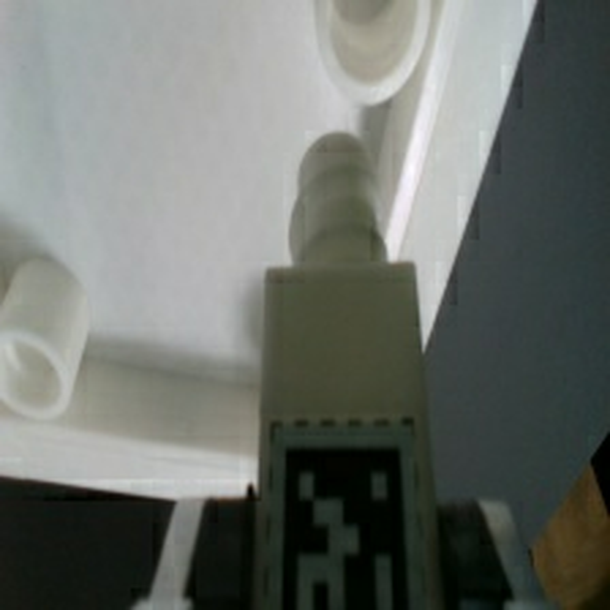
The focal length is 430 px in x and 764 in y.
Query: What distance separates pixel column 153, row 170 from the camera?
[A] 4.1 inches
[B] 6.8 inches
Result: B
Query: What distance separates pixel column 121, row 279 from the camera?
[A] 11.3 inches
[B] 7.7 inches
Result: B
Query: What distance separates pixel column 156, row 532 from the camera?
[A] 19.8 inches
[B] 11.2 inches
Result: B
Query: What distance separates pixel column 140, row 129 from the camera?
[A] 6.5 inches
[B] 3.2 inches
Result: A
